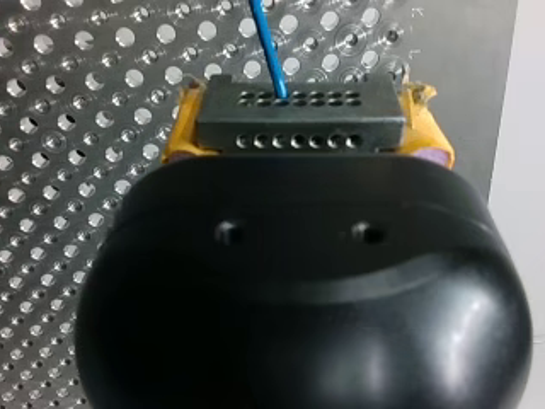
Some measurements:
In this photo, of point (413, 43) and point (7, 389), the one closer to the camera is point (413, 43).
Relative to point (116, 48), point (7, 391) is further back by 76 millimeters.
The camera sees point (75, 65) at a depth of 254 millimeters.
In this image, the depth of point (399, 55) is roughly 257 millimeters.
